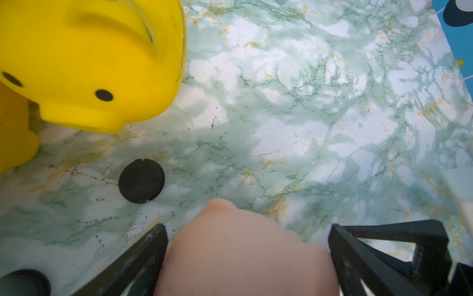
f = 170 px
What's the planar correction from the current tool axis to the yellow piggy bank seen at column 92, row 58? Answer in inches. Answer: The alignment correction needed for the yellow piggy bank seen at column 92, row 58 in the tool frame is 2.7 inches left and 3.3 inches up.
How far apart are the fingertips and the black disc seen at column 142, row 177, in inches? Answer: The gap between the jaw tips and the black disc seen at column 142, row 177 is about 4.1 inches.
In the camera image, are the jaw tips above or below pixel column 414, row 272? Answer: The jaw tips appear above pixel column 414, row 272 in the camera image.
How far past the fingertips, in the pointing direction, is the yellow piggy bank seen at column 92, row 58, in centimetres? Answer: Moving straight along its axis, the tool tip reaches the level of the yellow piggy bank seen at column 92, row 58 after 1.9 centimetres.
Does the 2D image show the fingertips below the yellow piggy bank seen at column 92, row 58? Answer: Yes.
